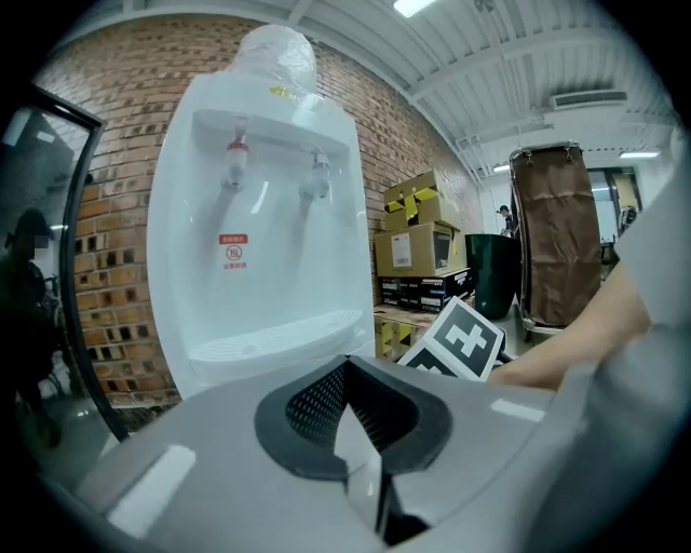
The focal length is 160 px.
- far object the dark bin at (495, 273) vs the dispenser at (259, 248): The dark bin
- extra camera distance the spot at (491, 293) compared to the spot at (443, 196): 30.5 cm
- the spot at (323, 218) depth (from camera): 25.1 cm
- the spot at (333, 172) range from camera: 26.0 cm
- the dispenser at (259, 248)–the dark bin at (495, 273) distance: 134.3 cm
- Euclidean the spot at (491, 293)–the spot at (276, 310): 134.8 cm
